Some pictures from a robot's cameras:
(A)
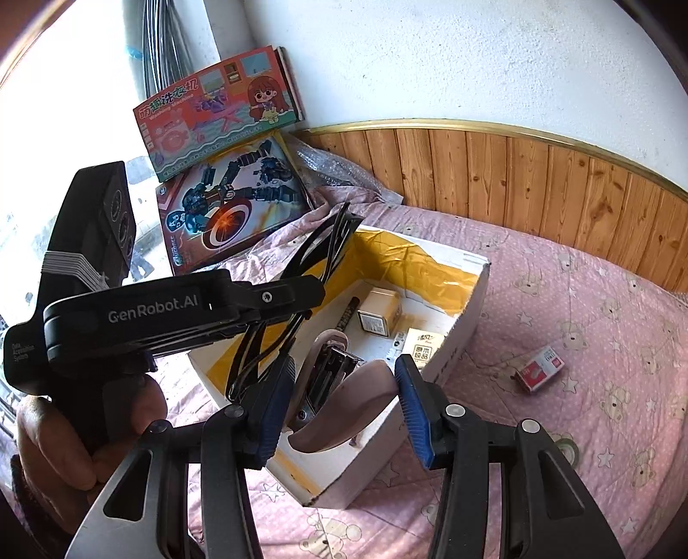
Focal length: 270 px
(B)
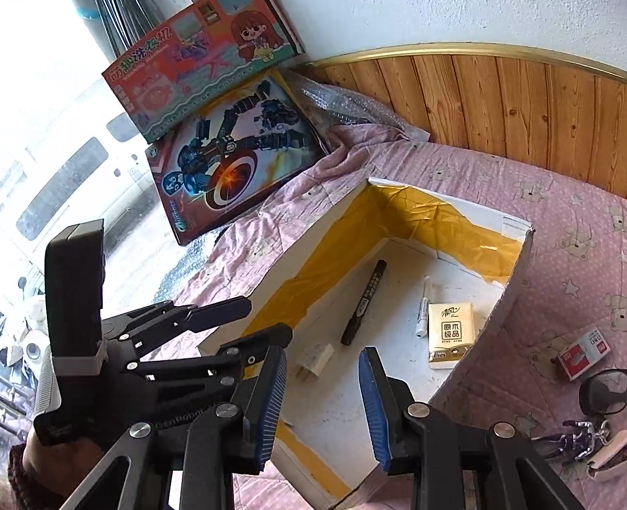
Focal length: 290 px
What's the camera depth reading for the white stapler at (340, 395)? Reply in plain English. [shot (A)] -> The distance from the camera to the white stapler at (340, 395) is 10.4 centimetres.
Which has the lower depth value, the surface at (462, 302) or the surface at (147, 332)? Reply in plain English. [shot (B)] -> The nearer to the camera, of the surface at (462, 302) and the surface at (147, 332), is the surface at (147, 332).
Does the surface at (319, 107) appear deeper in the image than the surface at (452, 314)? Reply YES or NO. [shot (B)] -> YES
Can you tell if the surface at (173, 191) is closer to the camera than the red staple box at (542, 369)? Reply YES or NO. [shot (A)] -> NO
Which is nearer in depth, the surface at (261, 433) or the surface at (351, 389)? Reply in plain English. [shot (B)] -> Between the surface at (261, 433) and the surface at (351, 389), the one more in the foreground is the surface at (261, 433).
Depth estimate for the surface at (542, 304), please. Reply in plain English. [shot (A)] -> Along the camera's viewing axis, the surface at (542, 304) is 34.0 centimetres out.
